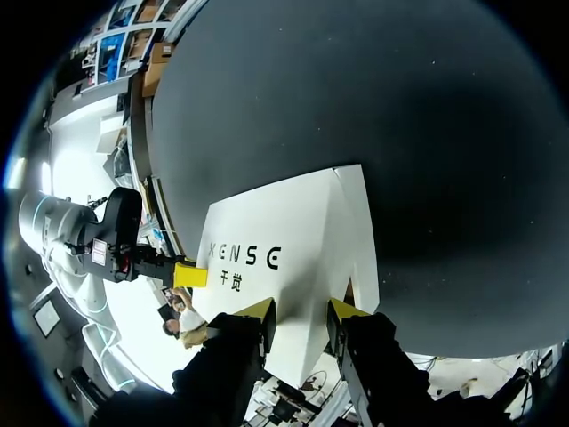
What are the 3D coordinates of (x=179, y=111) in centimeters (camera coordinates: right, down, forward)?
(-27.5, -26.8, 30.6)

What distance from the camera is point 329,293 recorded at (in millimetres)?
115

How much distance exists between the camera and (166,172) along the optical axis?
0.475 m

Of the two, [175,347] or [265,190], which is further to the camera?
[175,347]

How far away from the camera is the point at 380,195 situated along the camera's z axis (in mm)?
139

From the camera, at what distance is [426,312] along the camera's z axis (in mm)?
142

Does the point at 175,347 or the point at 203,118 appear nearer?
the point at 203,118

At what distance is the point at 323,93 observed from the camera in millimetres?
130

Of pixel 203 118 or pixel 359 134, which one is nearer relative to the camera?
pixel 359 134

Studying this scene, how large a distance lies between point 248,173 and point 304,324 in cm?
18.8

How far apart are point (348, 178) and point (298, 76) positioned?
0.112 m

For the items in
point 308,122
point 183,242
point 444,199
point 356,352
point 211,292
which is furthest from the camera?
point 183,242

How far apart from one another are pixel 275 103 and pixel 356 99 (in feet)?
0.286

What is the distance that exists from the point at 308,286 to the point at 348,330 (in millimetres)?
43

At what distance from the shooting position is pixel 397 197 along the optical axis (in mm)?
130

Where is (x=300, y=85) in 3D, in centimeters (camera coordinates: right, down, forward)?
(0.3, -13.2, 13.8)

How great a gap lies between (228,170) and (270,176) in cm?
8.7

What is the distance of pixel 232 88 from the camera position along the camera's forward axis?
0.615ft

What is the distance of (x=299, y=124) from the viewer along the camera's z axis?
0.158m

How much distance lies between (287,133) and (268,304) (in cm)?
15.3

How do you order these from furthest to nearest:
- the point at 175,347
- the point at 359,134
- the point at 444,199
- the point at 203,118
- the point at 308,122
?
the point at 175,347 > the point at 203,118 > the point at 308,122 > the point at 359,134 > the point at 444,199

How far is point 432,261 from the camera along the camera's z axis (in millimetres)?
126

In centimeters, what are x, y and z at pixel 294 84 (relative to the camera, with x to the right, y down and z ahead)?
(-0.3, -13.7, 14.1)
